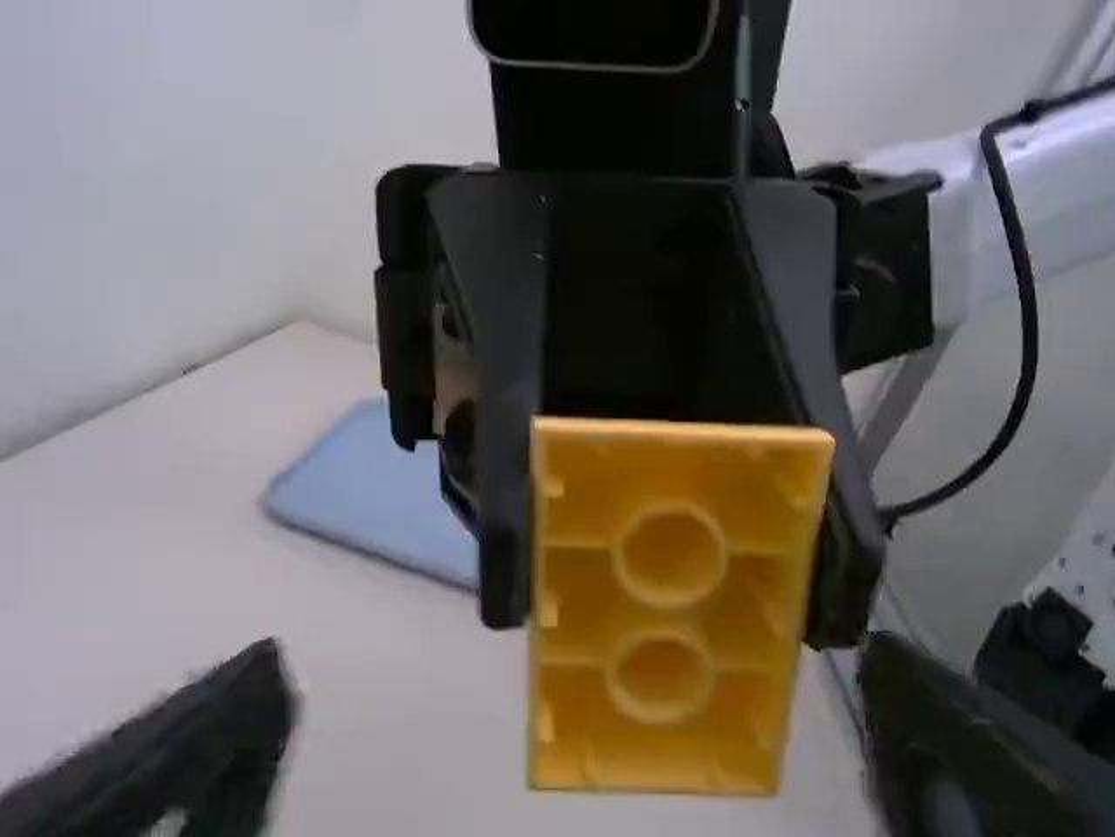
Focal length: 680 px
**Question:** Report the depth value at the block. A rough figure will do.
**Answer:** approximately 7 cm

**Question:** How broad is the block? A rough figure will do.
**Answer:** approximately 3 cm

